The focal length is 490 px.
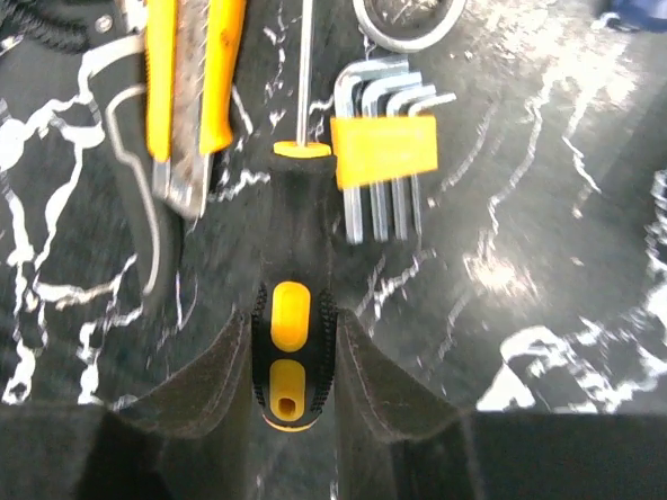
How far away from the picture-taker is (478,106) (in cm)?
15.9

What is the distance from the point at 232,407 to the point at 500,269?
0.126 meters

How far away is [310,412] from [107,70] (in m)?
0.127

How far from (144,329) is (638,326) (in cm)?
19.3

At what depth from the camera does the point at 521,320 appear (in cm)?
18.5

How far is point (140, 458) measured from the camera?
0.145ft

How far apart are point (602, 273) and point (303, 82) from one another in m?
0.122

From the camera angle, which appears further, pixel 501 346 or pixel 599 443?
pixel 501 346

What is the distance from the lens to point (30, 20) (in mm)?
161

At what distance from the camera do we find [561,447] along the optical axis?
0.033 meters

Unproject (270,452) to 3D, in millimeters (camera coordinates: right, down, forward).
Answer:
(-29, 95, 225)

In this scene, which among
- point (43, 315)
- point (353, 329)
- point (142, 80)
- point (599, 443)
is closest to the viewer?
point (599, 443)

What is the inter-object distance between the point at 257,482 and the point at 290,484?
1.6 centimetres

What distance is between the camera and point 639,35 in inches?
5.78

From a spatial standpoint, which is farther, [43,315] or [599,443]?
[43,315]

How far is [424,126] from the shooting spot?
6.24 inches

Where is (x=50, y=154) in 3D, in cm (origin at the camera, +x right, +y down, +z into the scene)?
(-11.0, -3.7, 18.2)

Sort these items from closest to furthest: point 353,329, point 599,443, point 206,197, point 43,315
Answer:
1. point 599,443
2. point 353,329
3. point 206,197
4. point 43,315

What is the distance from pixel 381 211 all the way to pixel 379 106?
0.035 meters

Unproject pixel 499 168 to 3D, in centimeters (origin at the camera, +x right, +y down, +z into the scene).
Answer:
(5.5, -2.7, 16.5)

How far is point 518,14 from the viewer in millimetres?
148

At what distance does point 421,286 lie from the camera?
184mm

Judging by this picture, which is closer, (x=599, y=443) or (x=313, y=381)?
(x=599, y=443)
